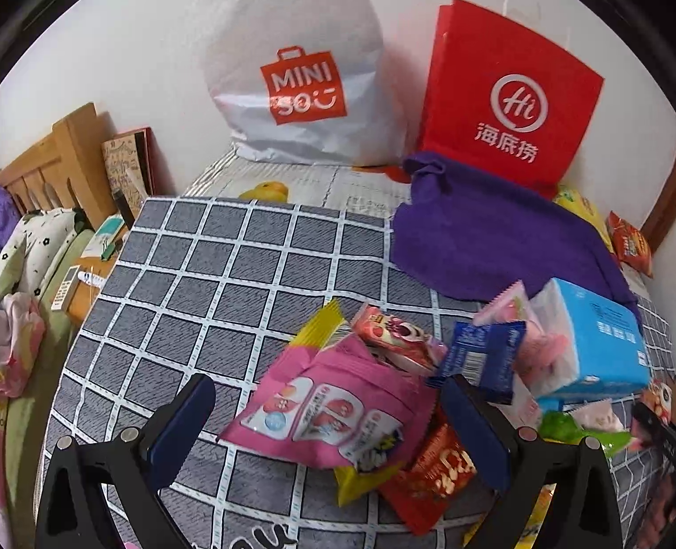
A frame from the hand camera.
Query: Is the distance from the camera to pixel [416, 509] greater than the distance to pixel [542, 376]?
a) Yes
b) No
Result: b
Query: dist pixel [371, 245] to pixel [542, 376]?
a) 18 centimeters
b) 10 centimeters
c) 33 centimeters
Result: a
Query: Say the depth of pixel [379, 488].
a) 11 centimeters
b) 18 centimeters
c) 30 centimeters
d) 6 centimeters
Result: a
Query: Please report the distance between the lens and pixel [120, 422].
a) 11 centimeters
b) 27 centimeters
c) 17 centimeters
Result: a
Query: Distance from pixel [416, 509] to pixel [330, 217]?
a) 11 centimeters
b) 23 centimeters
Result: b
